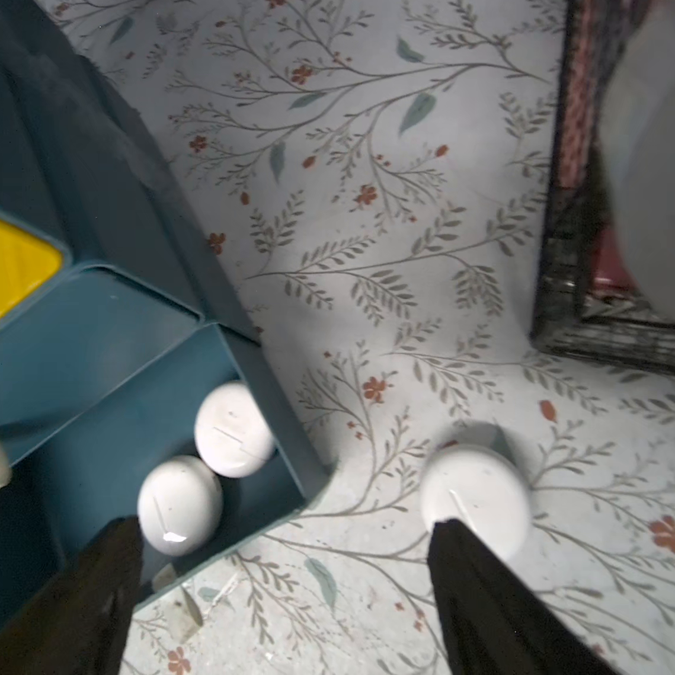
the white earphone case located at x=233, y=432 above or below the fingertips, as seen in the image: above
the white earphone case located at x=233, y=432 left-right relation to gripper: left
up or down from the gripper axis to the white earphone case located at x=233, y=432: down
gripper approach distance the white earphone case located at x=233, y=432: 4.1 inches
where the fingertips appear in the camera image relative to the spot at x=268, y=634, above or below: above
